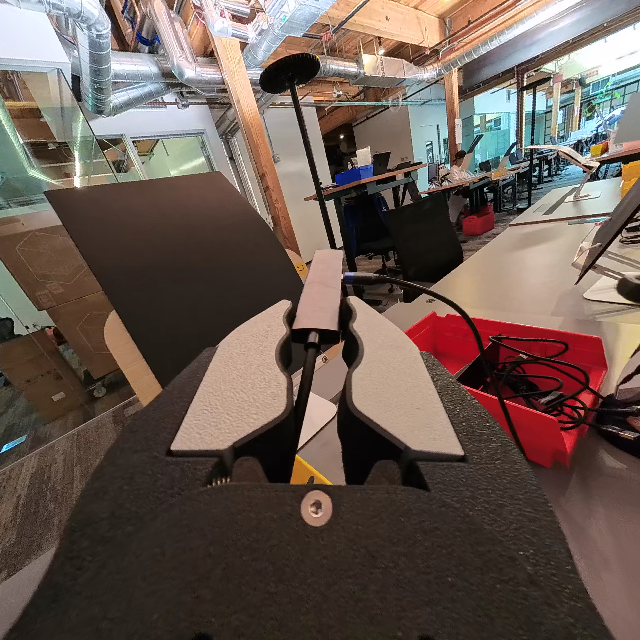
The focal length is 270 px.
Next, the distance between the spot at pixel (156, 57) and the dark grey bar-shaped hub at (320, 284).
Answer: Best guess: 3888mm.
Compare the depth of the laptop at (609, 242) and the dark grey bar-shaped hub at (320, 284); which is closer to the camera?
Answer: The dark grey bar-shaped hub sits closer.
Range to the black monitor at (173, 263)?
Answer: Estimated at 424mm.
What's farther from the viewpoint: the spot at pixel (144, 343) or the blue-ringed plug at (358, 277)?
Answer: The spot at pixel (144, 343) lies farther out.
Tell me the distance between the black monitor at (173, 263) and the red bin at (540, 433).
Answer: About 569mm, straight-line.
